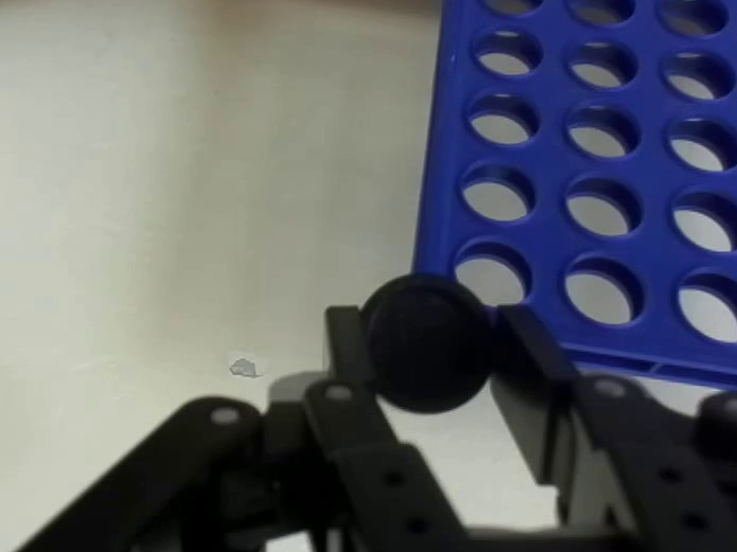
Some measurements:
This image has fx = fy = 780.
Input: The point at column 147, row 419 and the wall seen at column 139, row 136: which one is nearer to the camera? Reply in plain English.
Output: Measured from the camera, the closer of the point at column 147, row 419 and the wall seen at column 139, row 136 is the point at column 147, row 419.
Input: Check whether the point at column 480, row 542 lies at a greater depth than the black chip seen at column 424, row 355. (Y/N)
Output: N
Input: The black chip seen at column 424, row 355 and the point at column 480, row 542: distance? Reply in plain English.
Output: The distance separating the black chip seen at column 424, row 355 and the point at column 480, row 542 is roughly 3.1 inches.
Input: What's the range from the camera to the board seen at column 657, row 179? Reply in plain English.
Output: Looking through the camera, the board seen at column 657, row 179 is about 10.6 inches away.
